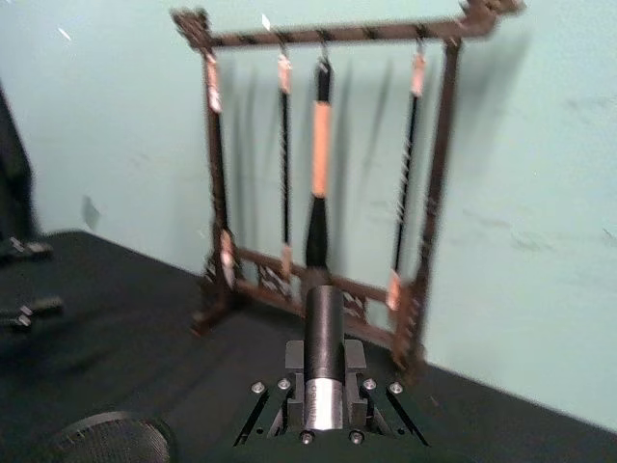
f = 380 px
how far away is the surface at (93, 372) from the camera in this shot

41.1 cm

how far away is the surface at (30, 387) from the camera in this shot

39.1 cm

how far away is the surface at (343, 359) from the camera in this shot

15.2 cm

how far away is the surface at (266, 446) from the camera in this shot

10.2 cm

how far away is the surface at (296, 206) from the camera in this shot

46.6 cm

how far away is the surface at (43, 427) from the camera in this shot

34.5 cm

